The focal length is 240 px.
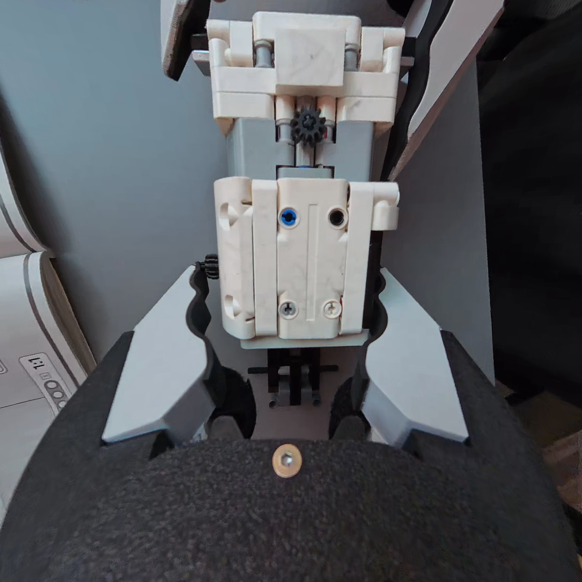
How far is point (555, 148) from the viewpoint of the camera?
198mm

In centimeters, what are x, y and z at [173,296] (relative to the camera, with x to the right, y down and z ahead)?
(-5.0, 0.2, 10.4)

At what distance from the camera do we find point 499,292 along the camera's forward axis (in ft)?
0.838

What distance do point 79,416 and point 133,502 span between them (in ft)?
0.100

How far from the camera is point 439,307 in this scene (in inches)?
8.84

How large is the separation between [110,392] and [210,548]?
4.8 centimetres

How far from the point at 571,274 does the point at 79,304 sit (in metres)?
0.374

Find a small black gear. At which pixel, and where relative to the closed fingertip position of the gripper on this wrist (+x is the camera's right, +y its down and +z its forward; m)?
(305, 125), offset (0.005, -0.048, -0.061)

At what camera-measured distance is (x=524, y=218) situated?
0.219 meters

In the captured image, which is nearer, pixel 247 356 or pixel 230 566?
pixel 230 566

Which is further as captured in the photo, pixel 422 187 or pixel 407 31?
pixel 422 187

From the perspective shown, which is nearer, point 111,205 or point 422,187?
point 111,205

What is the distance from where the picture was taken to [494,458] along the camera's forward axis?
0.176 ft

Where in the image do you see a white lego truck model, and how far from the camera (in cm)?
(310, 261), 8.7 cm

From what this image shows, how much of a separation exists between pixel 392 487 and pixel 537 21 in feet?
1.468

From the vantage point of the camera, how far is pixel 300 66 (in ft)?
0.278

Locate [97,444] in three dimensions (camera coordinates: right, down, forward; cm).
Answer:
(-4.4, 3.5, 5.6)

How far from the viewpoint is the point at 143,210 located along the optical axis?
161mm

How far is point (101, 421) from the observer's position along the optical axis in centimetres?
6.0
